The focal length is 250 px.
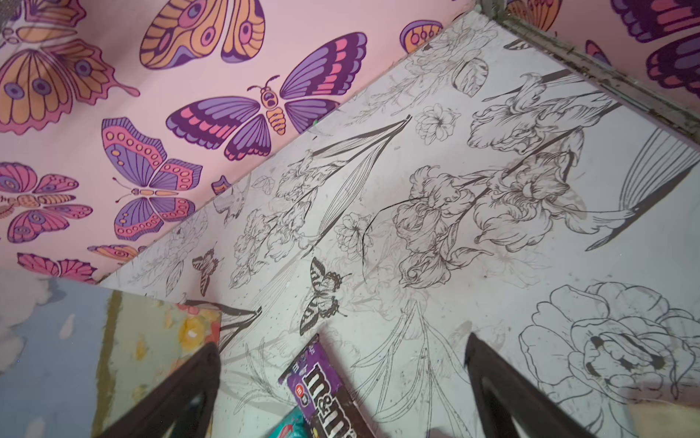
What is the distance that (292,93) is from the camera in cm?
45.6

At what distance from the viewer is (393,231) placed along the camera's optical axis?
0.31 m

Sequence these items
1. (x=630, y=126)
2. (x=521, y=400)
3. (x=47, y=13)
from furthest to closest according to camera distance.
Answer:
1. (x=47, y=13)
2. (x=630, y=126)
3. (x=521, y=400)

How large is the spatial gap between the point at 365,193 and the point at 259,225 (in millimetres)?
201

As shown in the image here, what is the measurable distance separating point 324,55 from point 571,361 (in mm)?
476

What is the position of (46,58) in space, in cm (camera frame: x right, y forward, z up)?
(-42.5, 33.0, 20.9)

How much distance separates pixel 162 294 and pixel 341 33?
0.56 m

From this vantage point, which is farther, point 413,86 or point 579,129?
point 413,86

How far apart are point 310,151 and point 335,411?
353 millimetres

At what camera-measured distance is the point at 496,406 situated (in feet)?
0.28

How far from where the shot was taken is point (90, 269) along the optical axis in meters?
0.65

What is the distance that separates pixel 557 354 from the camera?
0.653 feet

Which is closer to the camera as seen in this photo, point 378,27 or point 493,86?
point 493,86

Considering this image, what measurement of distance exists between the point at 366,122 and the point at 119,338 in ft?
1.33

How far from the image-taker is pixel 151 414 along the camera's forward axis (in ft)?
0.21

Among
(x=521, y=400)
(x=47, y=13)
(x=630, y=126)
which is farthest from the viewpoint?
(x=47, y=13)

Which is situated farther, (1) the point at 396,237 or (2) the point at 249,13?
(2) the point at 249,13

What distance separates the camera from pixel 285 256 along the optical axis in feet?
1.22

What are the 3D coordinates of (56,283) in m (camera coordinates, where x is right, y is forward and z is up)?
(-0.274, 0.224, -0.056)

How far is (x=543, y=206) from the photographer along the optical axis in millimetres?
243

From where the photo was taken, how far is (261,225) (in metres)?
0.43

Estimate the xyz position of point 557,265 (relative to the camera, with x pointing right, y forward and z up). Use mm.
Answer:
(177, 221, -37)

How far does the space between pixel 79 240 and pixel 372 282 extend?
2.362ft
